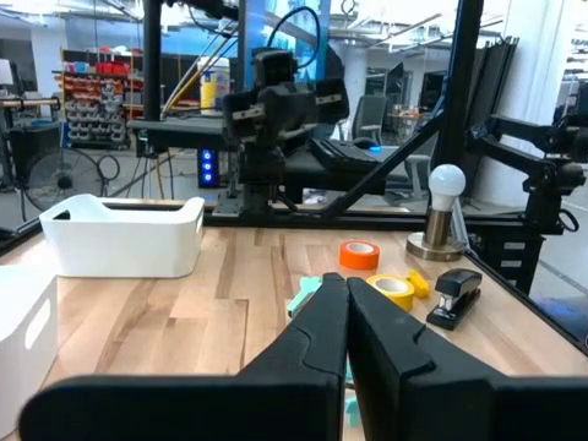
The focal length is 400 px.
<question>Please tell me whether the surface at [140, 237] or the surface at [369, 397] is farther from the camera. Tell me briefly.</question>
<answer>Probably the surface at [140, 237].</answer>
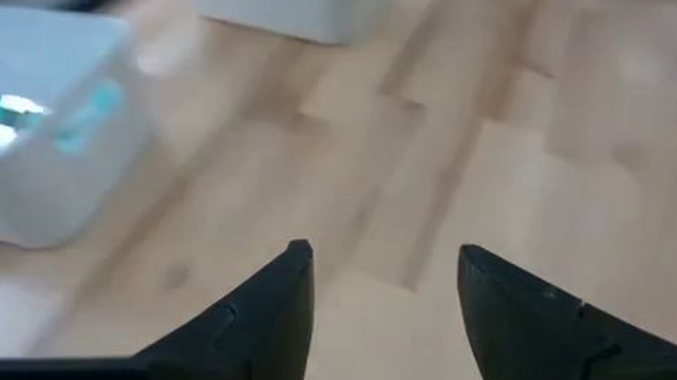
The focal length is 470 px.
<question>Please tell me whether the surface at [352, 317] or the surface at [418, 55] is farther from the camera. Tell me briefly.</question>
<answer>Probably the surface at [418, 55].</answer>
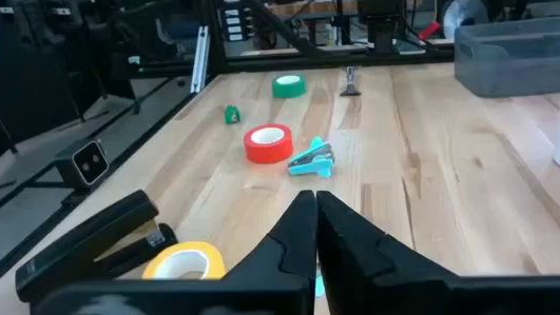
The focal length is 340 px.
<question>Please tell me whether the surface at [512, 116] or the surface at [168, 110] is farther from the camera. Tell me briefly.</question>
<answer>Probably the surface at [168, 110].</answer>
